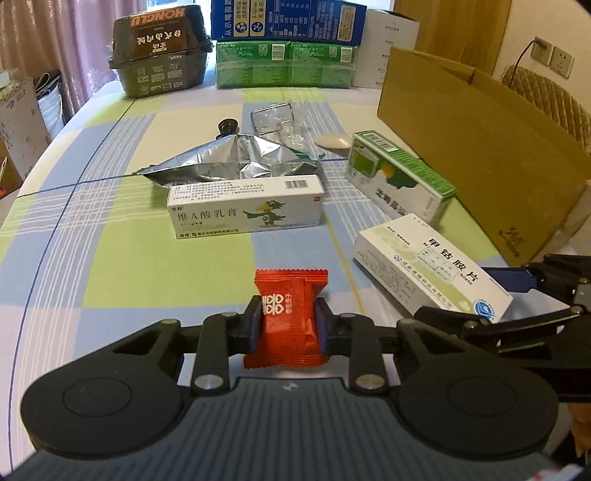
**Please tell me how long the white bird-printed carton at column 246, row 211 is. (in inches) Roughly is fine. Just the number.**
5

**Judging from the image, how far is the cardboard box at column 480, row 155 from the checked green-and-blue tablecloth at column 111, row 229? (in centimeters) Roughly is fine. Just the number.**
39

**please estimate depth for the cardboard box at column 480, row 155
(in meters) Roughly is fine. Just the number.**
0.24

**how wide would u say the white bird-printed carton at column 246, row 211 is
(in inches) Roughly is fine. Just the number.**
2

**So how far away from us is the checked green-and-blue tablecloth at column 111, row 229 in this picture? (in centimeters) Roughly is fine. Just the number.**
22

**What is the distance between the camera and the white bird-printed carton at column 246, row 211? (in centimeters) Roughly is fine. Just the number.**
22

